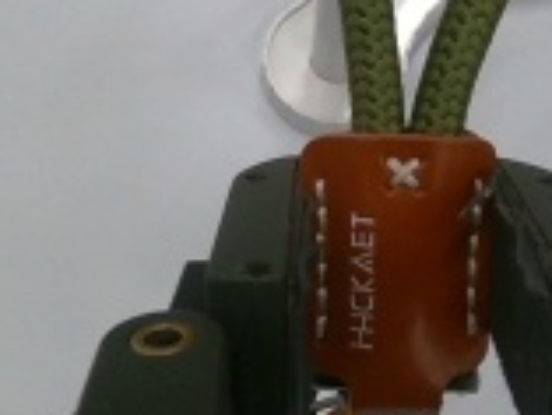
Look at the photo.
Pixel (33, 22) lies at roughly thirty-three centimetres from the camera.
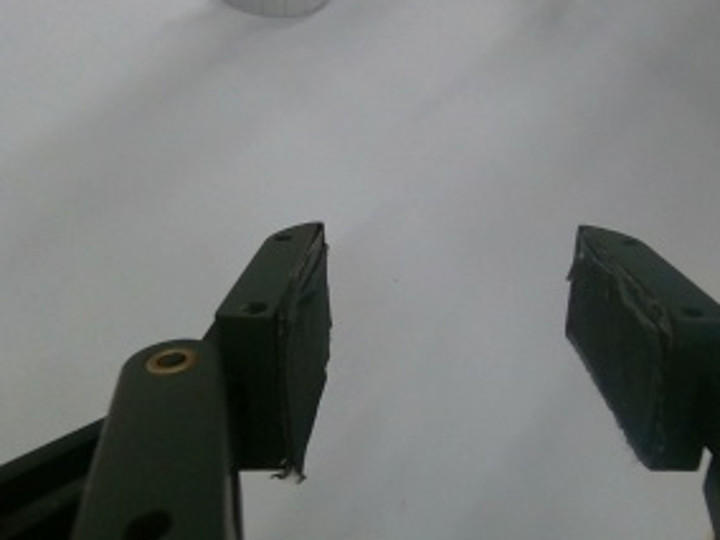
Pixel (447, 482) lies at roughly seventeen centimetres from the camera.
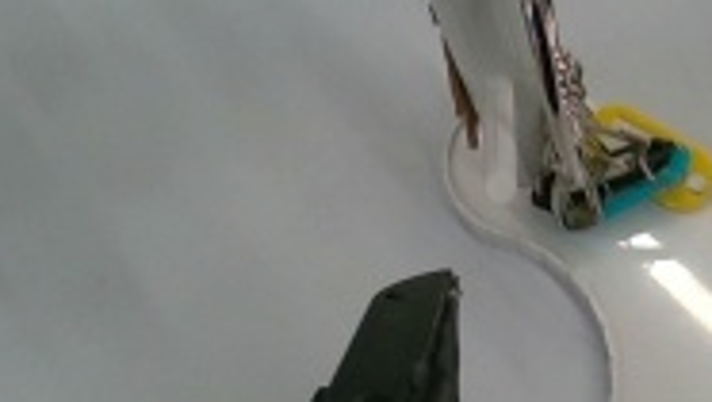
Pixel (656, 331) lies at roughly twenty-five centimetres from the camera.
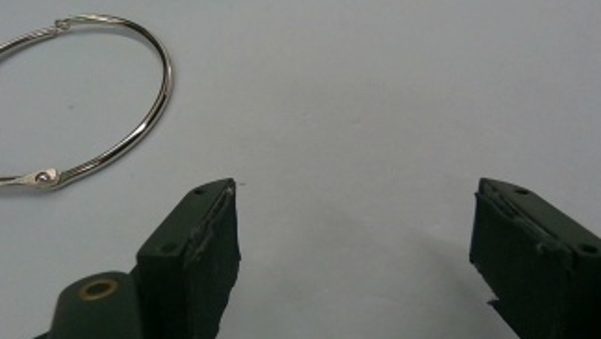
Pixel (587, 310) lies at roughly six centimetres from the camera.
